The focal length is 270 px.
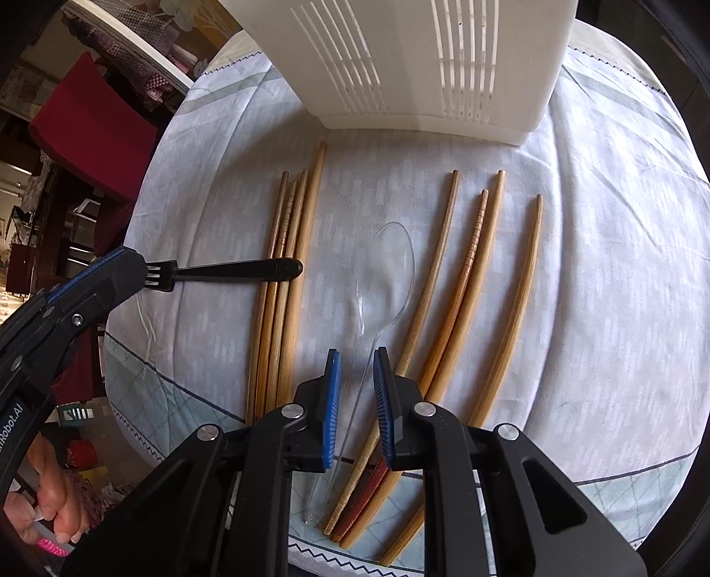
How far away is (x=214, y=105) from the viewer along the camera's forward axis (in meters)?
0.21

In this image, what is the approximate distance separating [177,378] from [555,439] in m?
0.25

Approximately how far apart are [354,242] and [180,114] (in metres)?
0.30

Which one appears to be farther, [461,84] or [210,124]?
[210,124]

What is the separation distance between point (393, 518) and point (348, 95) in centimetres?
23.4

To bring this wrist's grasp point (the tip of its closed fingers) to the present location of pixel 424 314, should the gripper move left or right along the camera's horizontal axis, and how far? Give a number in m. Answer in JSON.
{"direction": "right", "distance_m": 0.033}

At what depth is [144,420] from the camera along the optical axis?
0.609ft

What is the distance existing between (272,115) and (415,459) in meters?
0.23

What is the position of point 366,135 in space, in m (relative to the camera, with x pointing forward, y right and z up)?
(0.148, 0.008, 0.096)

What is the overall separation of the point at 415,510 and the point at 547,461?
3.94 inches

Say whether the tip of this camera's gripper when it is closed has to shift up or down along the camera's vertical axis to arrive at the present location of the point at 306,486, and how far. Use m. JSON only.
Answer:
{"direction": "down", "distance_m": 0.080}

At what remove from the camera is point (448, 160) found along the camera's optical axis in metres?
0.13

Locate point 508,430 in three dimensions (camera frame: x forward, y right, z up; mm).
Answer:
(64, 47, -41)

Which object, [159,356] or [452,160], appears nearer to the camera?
[452,160]

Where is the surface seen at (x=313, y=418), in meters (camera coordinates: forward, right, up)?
(0.080, -0.012, -0.040)

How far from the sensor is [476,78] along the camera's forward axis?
0.08m

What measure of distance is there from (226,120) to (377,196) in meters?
0.18

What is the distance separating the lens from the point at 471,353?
11.8cm

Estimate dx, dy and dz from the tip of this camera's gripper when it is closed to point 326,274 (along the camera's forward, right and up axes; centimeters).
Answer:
(1.5, -1.5, 4.6)

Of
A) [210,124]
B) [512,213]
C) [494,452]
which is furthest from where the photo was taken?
[210,124]

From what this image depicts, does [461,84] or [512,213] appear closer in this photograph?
[461,84]

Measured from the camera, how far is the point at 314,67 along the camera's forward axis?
0.10 m

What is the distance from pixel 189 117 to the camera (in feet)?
0.72

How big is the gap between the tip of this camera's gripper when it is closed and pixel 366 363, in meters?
0.007

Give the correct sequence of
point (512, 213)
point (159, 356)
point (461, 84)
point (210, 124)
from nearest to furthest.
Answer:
point (461, 84) < point (512, 213) < point (159, 356) < point (210, 124)

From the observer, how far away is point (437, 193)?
132mm

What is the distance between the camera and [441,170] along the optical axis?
13.2cm
